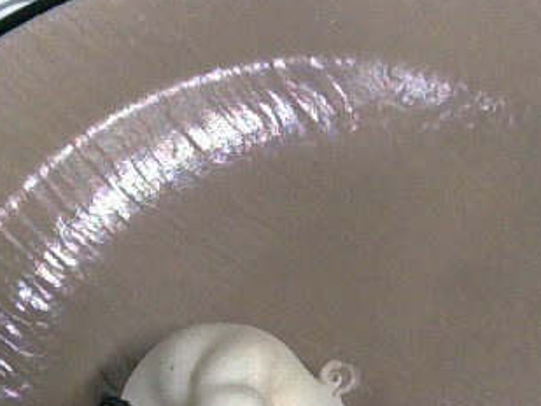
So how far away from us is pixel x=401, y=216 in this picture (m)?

About 0.160 m

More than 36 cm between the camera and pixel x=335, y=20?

No

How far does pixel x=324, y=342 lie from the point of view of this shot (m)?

About 0.141 m

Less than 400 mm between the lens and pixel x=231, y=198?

Yes

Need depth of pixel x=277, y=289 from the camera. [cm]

About 14.8 cm

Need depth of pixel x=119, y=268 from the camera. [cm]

About 14.8 cm

